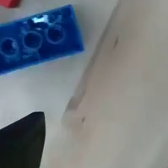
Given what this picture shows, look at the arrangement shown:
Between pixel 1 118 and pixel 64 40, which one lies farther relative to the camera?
pixel 1 118

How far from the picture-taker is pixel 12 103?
8.34 inches

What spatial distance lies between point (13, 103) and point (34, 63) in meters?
0.05

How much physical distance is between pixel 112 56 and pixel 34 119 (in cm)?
12.1

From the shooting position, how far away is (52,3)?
0.627 ft

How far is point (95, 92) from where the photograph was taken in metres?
0.21

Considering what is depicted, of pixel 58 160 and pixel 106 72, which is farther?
pixel 58 160

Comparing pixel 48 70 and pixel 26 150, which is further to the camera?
pixel 48 70

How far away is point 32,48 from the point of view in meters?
0.18

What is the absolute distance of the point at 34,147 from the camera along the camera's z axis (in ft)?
0.31

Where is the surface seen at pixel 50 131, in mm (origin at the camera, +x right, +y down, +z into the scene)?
(-26, 38, 221)

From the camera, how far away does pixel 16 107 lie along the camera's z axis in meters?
0.21

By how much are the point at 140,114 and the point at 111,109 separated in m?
0.03

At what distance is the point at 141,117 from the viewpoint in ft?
0.73

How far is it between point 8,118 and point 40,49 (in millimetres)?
68

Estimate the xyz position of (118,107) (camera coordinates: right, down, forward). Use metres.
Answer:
(0.028, 0.019, 0.219)

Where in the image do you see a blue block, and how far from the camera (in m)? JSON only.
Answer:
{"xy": [30, 48], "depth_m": 0.178}

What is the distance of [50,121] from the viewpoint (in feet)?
0.72
